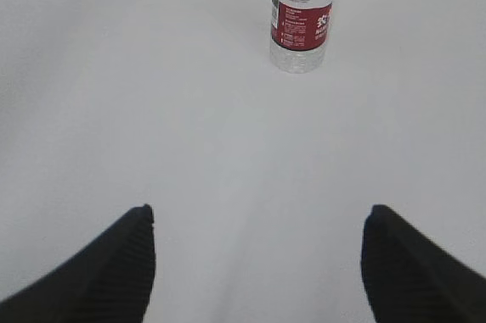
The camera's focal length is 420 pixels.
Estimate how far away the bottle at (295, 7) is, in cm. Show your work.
Actual size: about 6.0 cm
Opposite edges: (272, 7), (331, 9)
Apparent size = sqrt((331 - 272)^2 + (9 - 7)^2) = 59 px
Depth = focal length * actual size / apparent size = 420 * 6.0 / 59 = 42.7 cm
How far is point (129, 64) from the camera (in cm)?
47.6
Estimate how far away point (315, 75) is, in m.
0.47
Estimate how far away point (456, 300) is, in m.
0.07
